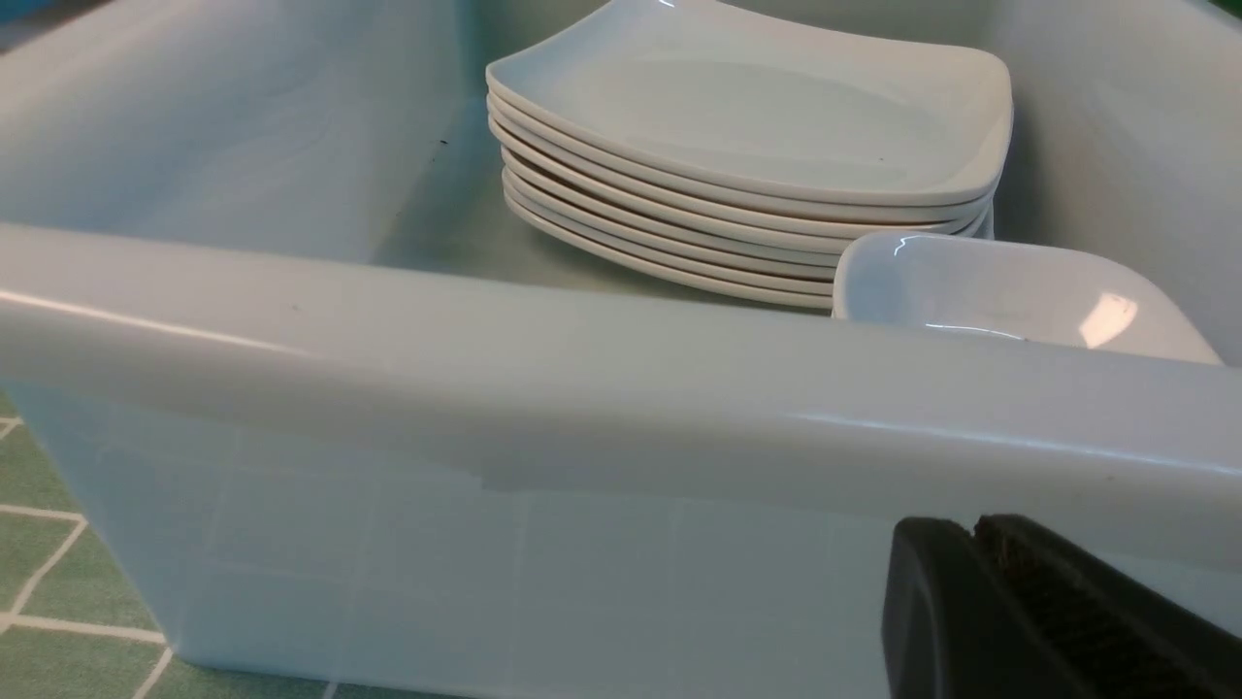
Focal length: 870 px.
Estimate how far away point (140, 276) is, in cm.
13.7
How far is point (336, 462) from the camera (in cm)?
16.8
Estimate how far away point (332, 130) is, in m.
0.37
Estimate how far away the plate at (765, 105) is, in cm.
42.4
